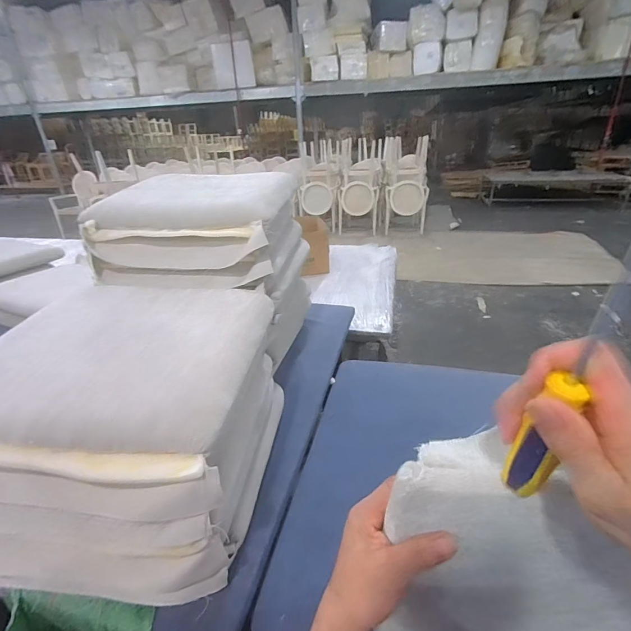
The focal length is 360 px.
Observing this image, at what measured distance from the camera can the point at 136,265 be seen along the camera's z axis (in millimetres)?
792

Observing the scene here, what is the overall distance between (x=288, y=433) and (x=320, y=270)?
4.458 ft

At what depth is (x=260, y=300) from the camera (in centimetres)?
67.6

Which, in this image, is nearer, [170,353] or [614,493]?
[614,493]

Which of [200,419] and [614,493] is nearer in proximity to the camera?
[614,493]

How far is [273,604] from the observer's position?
21.41 inches

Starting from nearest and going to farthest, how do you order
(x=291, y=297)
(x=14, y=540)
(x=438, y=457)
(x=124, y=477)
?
(x=438, y=457) → (x=124, y=477) → (x=14, y=540) → (x=291, y=297)

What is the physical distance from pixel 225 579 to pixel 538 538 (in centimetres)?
42.2

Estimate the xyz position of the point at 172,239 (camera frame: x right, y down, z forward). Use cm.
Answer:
(-31.0, -16.3, 77.1)

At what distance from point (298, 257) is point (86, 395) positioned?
2.178 feet

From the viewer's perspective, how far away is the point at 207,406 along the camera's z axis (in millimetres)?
452

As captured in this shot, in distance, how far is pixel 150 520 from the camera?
0.445 meters

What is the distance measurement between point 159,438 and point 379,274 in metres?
1.680

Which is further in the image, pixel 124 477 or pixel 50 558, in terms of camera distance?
pixel 50 558

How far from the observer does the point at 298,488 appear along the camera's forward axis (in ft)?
2.271

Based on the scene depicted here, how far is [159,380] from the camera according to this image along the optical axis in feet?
1.577

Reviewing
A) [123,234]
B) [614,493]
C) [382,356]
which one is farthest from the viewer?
[382,356]

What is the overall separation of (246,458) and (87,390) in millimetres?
257

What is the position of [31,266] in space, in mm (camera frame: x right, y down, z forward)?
(-1182, -202, 1483)

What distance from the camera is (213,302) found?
2.152 feet

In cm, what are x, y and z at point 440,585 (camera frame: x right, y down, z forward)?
(12.1, 26.0, 34.4)

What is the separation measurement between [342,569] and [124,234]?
765mm

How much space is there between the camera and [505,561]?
31.8 centimetres
